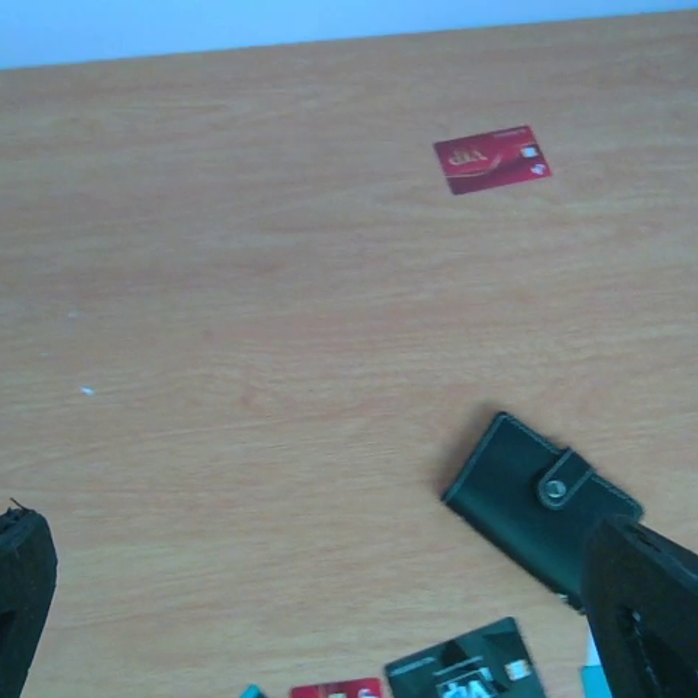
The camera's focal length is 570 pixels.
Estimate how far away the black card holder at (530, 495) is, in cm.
35.3
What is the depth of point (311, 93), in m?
0.484
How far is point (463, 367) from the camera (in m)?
0.396
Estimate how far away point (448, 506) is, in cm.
35.3
